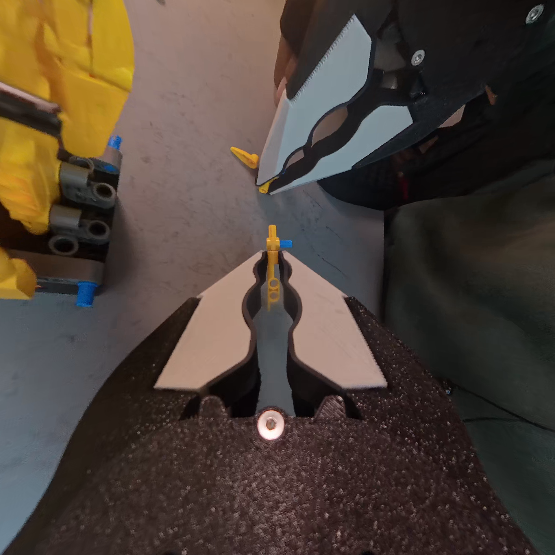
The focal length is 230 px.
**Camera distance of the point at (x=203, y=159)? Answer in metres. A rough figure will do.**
0.16 m.

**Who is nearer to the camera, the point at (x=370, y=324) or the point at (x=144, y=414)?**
That's the point at (x=144, y=414).

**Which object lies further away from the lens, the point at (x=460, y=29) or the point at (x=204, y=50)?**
The point at (x=204, y=50) is the more distant one.

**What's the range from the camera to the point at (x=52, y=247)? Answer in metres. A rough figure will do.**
0.08 m from the camera.

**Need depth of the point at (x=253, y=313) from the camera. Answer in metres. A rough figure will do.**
The depth is 0.11 m.

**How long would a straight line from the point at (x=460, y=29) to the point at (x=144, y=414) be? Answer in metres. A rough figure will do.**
Roughly 0.18 m in a straight line.

